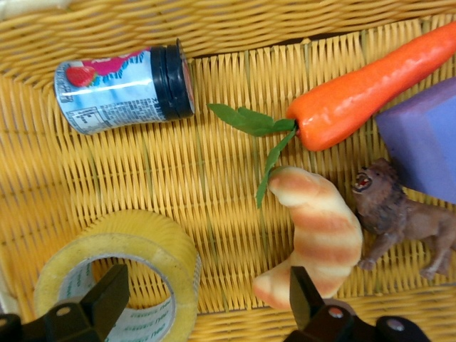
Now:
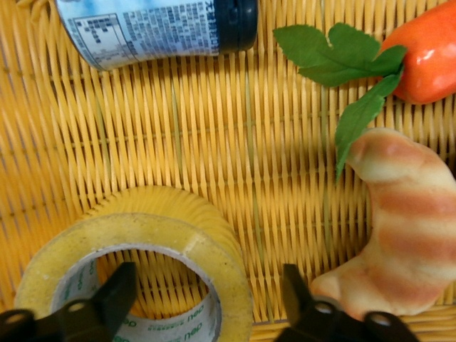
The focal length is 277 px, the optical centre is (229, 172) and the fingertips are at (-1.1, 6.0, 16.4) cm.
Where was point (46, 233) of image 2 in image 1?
[55, 245]
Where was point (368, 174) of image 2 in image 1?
[282, 200]
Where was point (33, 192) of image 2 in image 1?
[45, 216]
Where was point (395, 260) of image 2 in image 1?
[303, 263]
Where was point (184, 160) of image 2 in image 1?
[154, 190]
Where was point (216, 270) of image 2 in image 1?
[169, 271]
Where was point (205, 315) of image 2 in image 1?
[171, 305]
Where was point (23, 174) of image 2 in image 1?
[37, 204]
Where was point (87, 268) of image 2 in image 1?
[84, 270]
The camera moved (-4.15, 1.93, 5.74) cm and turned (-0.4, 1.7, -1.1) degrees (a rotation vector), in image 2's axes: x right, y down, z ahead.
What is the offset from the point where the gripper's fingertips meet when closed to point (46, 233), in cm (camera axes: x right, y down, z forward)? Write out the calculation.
Match in image 1: (55, 245)
Lens distortion: small
Corrected for the turn = (55, 245) rotated by (0.4, -1.7, 1.1) degrees = (42, 241)
Shift in y = 241 - 233 = 8 px, too small to triangulate
Estimated depth ≈ 16.0 cm
Right of the camera ≈ -10.7 cm
Down from the camera ≈ 3.6 cm
From the fingertips = (right, down, depth) - fingertips = (-10.7, 3.6, 16.0) - (-1.1, 6.0, 16.4) = (-9.6, -2.4, -0.4) cm
Is that point where the fingertips would close? no
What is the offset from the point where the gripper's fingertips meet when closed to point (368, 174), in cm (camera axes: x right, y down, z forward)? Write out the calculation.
Match in image 1: (282, 200)
Lens distortion: small
Corrected for the turn = (282, 200) rotated by (0.4, -1.7, 1.1) degrees = (273, 199)
Shift in x = 273 - 368 = -95 px
Pixels from centre = 273 - 229 = 44 px
Depth = (focal length * move right - pixels from centre * move ahead) / shift = (277 * (-4.15) - 44 * 5.74) / (-95) = (-1149.55 - 252.56) / (-95) = -1402.11 / (-95) = 14.8 cm
Right of the camera = (x - centre x) * depth / focal length = (368 - 229) * 14.8 / 277 = 7.4 cm
Down from the camera = (y - centre y) * depth / focal length = (174 - 172) * 14.8 / 277 = 0.1 cm
From the fingertips = (right, down, depth) - fingertips = (7.4, 0.1, 14.8) - (-1.1, 6.0, 16.4) = (8.5, -5.9, -1.6) cm
Is that point where the fingertips would close? no
